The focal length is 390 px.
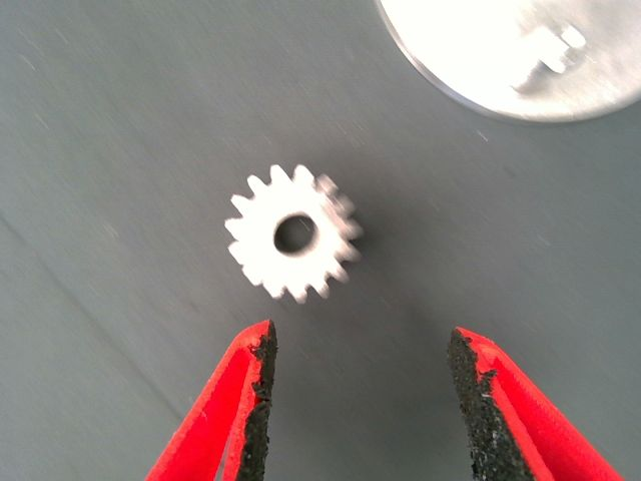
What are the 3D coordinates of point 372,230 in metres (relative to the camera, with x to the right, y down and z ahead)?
(0.017, -0.005, 0.147)

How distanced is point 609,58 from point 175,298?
179 millimetres

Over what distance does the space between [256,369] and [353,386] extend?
8.3cm

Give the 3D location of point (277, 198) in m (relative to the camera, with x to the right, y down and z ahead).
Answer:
(-0.016, -0.015, 0.126)

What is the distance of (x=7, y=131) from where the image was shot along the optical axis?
0.136m

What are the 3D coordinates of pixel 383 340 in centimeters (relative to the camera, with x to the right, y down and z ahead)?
(2.2, 3.7, 15.1)

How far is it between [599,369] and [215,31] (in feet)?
0.650

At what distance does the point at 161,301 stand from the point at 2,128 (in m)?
0.082

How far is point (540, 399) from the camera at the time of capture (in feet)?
0.232

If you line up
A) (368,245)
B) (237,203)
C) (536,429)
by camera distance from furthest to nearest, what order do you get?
(368,245) > (237,203) > (536,429)

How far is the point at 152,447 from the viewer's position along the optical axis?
0.488 ft

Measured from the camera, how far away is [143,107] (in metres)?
0.138

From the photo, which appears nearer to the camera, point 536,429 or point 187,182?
point 536,429

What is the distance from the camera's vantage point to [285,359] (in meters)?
0.149

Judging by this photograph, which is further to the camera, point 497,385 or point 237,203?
point 237,203

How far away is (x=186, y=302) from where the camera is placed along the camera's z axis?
145mm

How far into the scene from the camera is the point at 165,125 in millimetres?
139

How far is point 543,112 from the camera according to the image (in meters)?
0.141

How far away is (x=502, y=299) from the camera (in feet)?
0.500

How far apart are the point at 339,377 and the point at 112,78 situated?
0.137 m

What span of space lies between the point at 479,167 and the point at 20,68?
168 mm

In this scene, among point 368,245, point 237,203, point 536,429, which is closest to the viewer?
point 536,429

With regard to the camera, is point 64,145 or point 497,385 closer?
point 497,385
